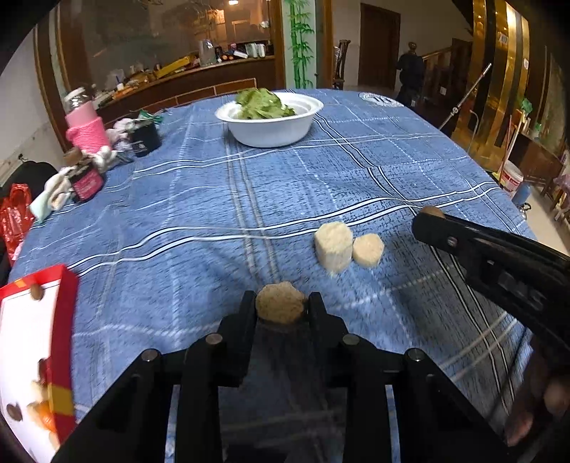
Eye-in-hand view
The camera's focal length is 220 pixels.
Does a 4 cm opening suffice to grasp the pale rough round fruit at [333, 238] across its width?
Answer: Yep
